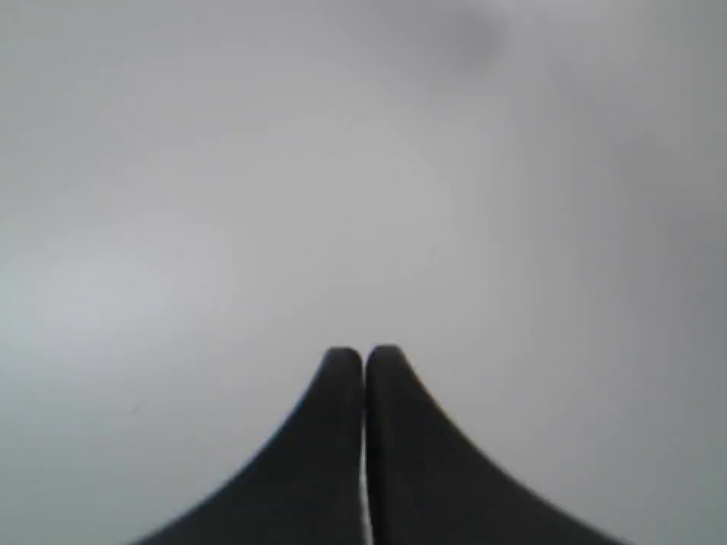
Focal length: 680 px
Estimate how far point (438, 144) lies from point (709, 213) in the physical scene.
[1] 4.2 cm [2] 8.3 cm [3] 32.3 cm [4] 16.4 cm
[4] 16.4 cm
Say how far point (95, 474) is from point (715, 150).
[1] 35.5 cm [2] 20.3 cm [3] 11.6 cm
[1] 35.5 cm
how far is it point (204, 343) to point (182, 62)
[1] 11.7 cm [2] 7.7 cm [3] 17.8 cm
[1] 11.7 cm
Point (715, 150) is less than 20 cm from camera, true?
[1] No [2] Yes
[1] No
